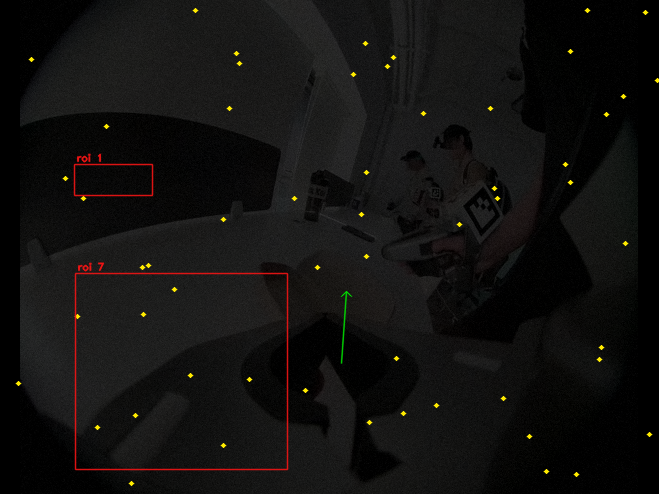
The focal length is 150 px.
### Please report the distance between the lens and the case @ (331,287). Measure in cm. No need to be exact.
22

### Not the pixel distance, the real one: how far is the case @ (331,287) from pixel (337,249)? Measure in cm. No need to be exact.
20

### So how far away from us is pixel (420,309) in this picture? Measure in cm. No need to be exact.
26

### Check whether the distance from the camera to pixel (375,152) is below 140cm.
no

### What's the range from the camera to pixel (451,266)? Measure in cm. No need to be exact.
19

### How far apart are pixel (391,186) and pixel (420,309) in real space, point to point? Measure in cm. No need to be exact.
259

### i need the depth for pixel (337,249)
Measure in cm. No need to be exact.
42

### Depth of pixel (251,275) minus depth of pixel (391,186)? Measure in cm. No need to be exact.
-215

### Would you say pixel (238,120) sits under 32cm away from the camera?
no

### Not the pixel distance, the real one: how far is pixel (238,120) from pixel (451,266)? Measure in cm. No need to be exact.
79

